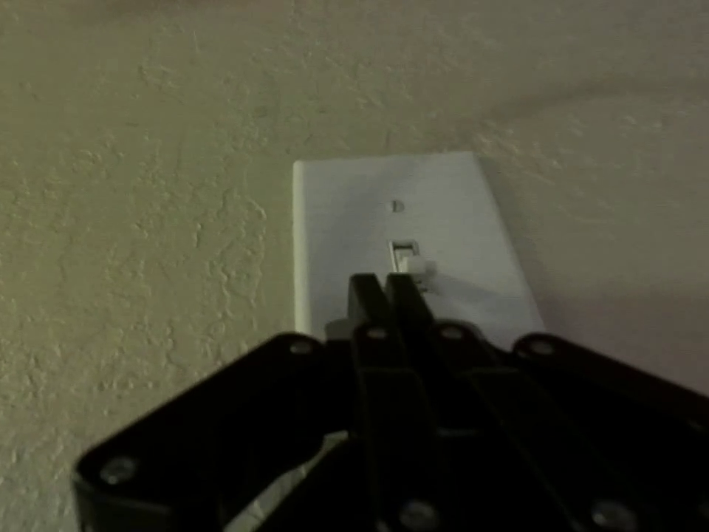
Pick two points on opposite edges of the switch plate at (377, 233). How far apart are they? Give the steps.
Real span ≈ 8.2 cm
Edges: (293, 251), (513, 248)
Apparent span = √((513 − 293)² + (251 − 248)²) = 220 px
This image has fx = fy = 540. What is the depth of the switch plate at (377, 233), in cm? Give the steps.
Distance = focal length × real span / apparent span = 540 × 8.2 / 220 = 20.1 cm
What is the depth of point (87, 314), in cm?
19.8
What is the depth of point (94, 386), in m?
0.178
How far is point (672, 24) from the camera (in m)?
0.298
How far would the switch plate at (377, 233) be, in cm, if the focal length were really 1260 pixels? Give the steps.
Distance = focal length × real span / apparent span = 1260 × 8.2 / 220 = 47.0 cm
